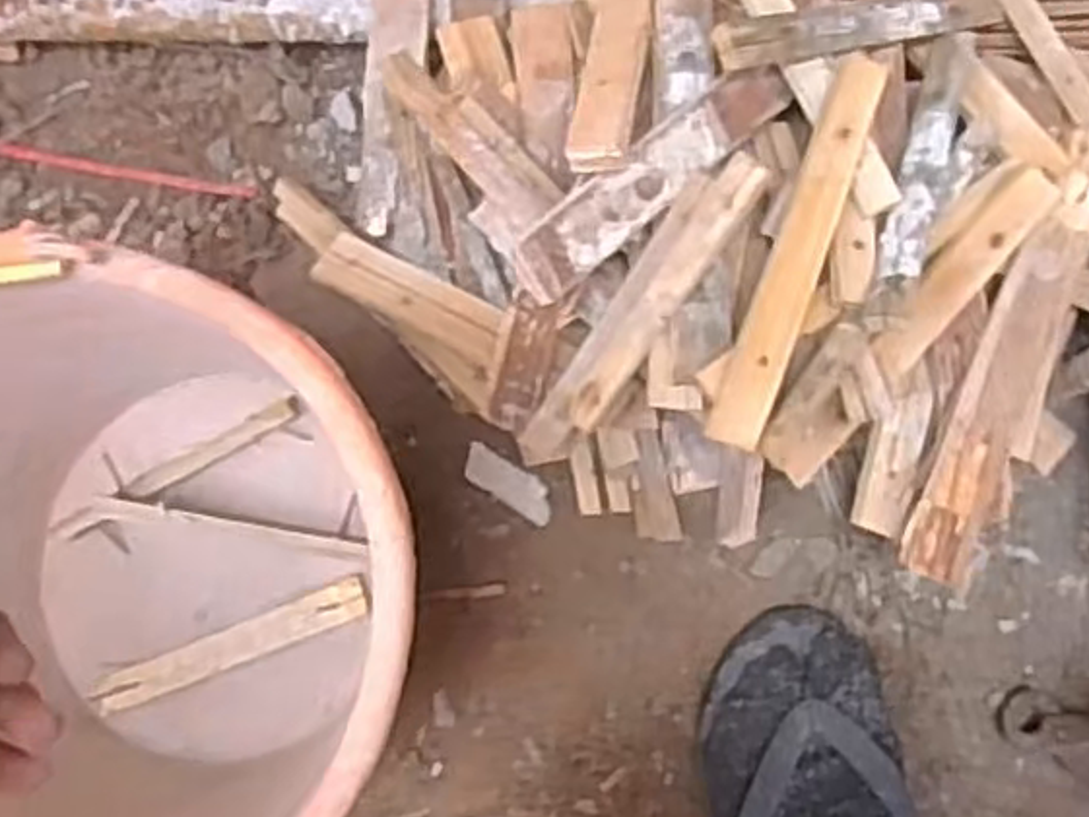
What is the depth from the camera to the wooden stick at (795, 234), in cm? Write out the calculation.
Edge pixels: (867, 54), (727, 447)
Physical size across the view ≈ 19.3 cm
Size in pixels = √((867 - 727)² + (447 - 54)²) = 417 px
Focal length ≈ 1200 px
Distance from the camera = focal length × physical size / size in pixels = 1200 × 19.3 / 417 = 55.5 cm
